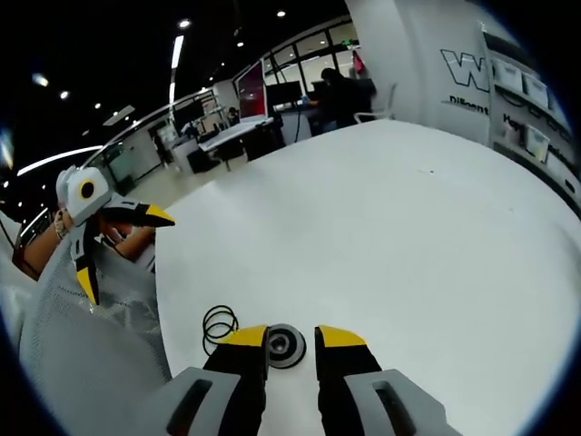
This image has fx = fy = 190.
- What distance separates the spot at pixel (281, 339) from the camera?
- 0.149 metres
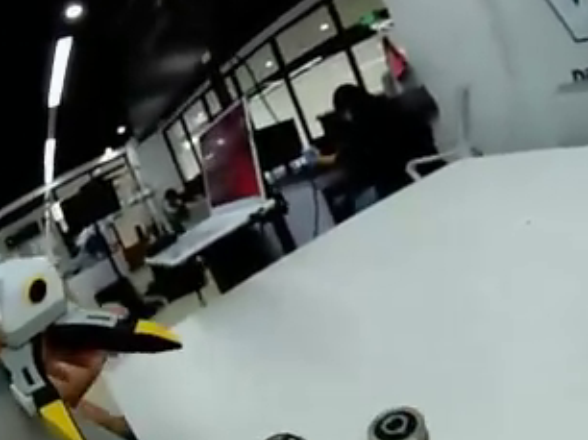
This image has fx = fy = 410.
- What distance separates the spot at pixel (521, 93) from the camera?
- 2.118 metres
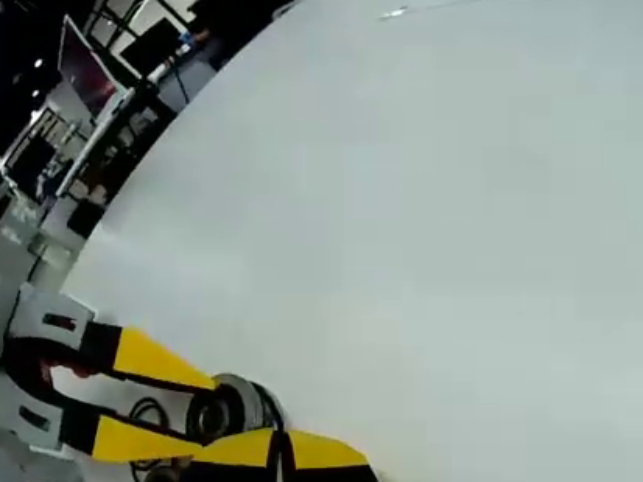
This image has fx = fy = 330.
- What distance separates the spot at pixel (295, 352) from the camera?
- 0.140 metres
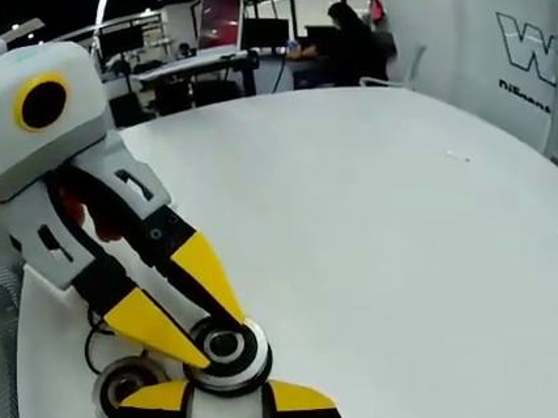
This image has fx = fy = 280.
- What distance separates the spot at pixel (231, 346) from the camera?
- 0.114 metres
